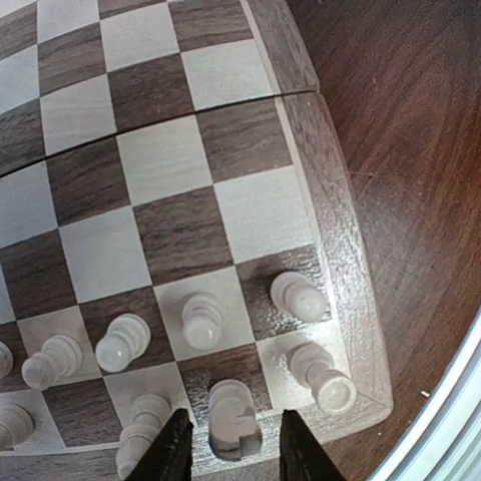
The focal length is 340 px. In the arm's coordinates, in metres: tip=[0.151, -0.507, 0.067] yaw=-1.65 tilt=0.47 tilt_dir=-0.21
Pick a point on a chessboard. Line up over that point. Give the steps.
Chessboard: at (94, 180)
Going straight down, the gripper lands at: (237, 425)
Gap right in the picture ≈ -0.052 m
Gap up in the picture ≈ 0.079 m
Picture right, in the arm's axes = (cos(yaw), sin(yaw)) = (cos(-1.65), sin(-1.65)) = (-0.079, -0.997)
Picture up, in the arm's axes = (-sin(yaw), cos(yaw)) = (0.997, -0.079)
Move = gap right × picture right + gap up × picture up = -0.052 × (-0.079, -0.997) + 0.079 × (0.997, -0.079) = (0.083, 0.046) m
Goal = tip + move = (0.151, -0.507) + (0.083, 0.046) = (0.234, -0.461) m
Distance to move = √(0.083² + 0.046²) = 0.095 m
Lined up already (within 0.02 m)? 0.095 ≥ 0.02, so no
